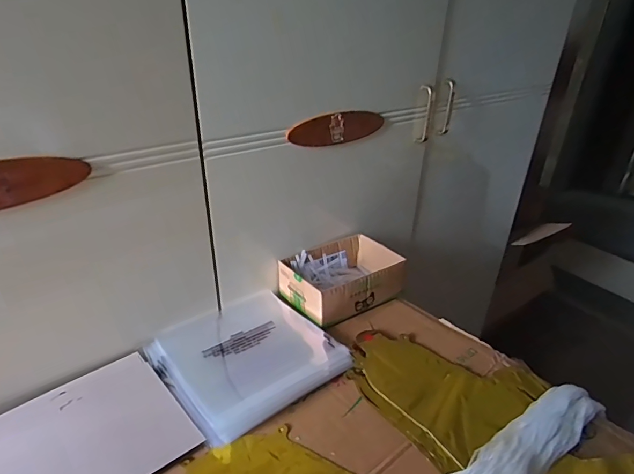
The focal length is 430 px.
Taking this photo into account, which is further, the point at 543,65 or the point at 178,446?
the point at 543,65

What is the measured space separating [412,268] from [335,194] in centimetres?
68.0

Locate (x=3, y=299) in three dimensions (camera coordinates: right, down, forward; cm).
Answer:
(-41.5, 8.3, 57.9)

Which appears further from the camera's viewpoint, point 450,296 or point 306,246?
point 450,296

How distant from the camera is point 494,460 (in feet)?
1.46

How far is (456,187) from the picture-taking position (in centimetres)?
132.2

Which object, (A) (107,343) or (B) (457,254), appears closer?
(A) (107,343)

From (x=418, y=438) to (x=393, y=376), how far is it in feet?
0.33

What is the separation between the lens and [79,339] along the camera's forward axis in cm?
62.7

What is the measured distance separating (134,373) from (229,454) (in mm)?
183

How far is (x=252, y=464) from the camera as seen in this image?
46.5cm

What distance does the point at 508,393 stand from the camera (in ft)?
1.83

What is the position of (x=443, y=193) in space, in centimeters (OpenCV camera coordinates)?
(40.7, -13.7, 136.0)

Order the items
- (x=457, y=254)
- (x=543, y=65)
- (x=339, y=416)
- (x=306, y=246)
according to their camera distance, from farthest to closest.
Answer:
(x=457, y=254) > (x=543, y=65) > (x=306, y=246) > (x=339, y=416)

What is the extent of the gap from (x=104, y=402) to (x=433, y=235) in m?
1.09

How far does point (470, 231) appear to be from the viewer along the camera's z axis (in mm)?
1336

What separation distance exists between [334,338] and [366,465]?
203 mm

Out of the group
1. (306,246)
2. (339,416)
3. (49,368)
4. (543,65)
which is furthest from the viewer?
(543,65)

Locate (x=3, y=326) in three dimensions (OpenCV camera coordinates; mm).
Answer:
(-420, 121, 585)

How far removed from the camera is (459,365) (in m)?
0.60

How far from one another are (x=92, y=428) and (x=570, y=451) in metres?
0.56

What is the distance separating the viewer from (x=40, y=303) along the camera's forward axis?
60.1cm

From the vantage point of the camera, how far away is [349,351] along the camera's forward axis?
1.997ft
